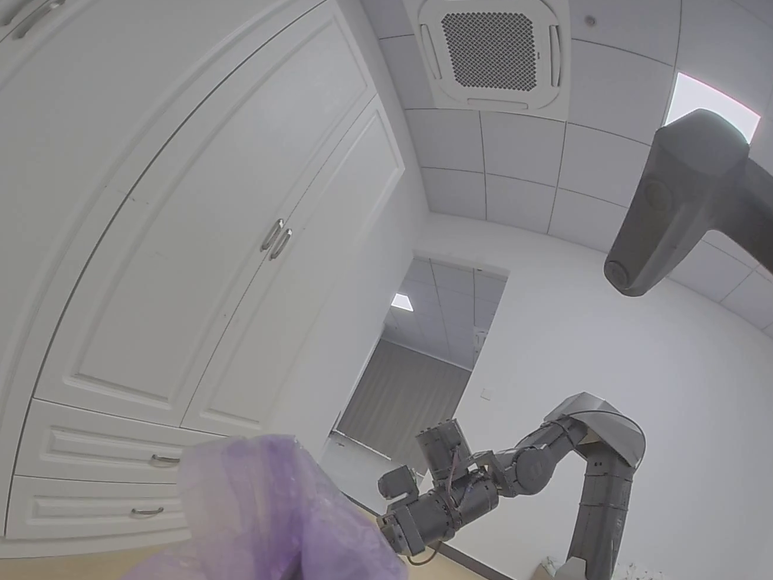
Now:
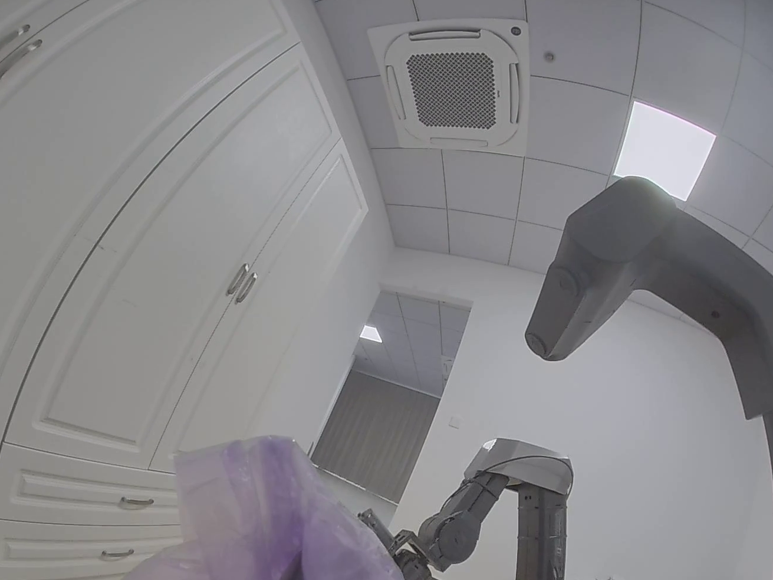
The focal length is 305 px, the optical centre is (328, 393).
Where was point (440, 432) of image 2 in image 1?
[471, 404]
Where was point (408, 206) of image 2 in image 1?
[444, 169]
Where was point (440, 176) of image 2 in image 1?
[477, 138]
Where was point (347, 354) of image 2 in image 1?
[378, 321]
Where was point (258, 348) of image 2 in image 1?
[292, 307]
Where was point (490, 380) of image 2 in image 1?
[525, 352]
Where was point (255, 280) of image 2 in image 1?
[289, 237]
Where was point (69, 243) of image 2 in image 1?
[99, 195]
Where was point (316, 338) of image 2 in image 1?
[348, 303]
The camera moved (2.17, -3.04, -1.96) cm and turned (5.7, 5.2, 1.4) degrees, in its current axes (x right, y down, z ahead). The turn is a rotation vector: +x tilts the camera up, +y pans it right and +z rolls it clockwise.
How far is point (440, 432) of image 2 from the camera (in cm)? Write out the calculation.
In image 1: (471, 404)
Lens distortion: too large to triangulate
Depth: about 237.0 cm
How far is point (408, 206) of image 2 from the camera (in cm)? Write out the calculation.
In image 1: (444, 169)
Lens distortion: too large to triangulate
Depth: about 252.0 cm
